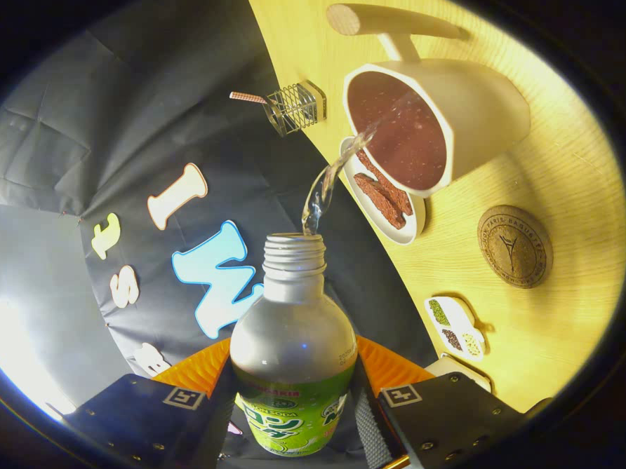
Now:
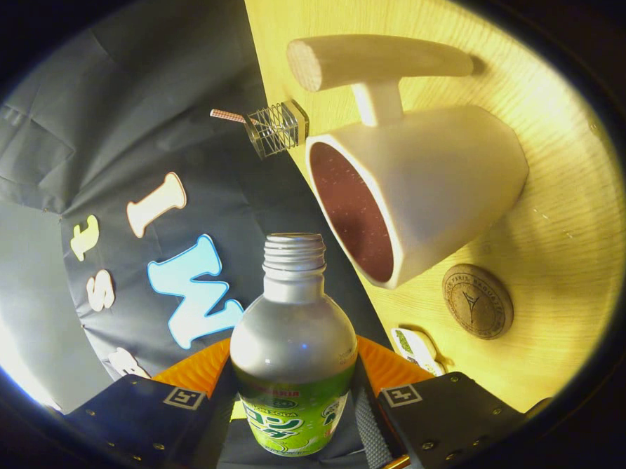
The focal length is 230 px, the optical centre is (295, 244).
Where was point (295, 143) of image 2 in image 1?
[313, 120]
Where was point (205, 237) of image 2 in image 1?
[228, 223]
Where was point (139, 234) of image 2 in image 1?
[161, 226]
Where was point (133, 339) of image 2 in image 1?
[158, 333]
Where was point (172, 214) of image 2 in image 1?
[194, 203]
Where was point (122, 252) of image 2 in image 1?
[145, 246]
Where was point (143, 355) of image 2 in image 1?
[169, 349]
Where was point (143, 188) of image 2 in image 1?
[162, 181]
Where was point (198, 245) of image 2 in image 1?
[223, 232]
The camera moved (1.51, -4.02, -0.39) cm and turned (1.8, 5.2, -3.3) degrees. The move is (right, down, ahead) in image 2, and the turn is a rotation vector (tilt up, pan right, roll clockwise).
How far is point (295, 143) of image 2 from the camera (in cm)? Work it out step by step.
Same point in image 1: (313, 120)
Lens distortion: too large to triangulate
Estimated depth ≈ 41.7 cm
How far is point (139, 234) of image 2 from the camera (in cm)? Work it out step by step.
Same point in image 1: (161, 226)
Lens distortion: too large to triangulate
Estimated depth ≈ 68.8 cm
